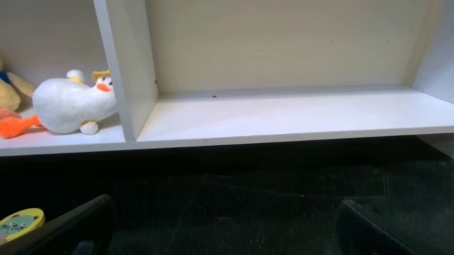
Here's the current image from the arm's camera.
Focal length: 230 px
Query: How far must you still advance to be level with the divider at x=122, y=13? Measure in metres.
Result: 0.239 metres
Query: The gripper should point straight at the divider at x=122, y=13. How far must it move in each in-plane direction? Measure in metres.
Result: Left: 0.131 metres, up: 0.065 metres
